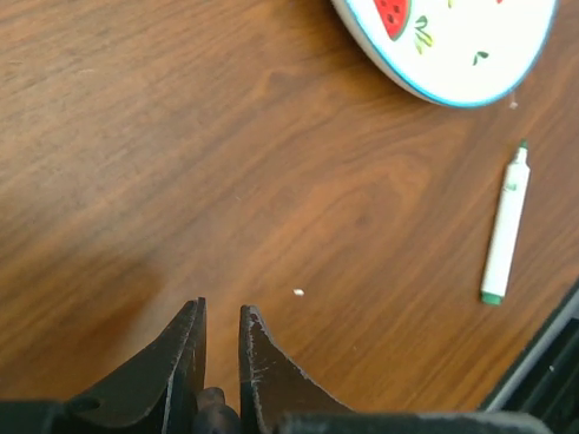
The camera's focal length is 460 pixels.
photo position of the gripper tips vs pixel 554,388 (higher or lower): Higher.
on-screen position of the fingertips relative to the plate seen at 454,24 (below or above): Below.
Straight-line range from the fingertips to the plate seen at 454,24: 21.6 centimeters.
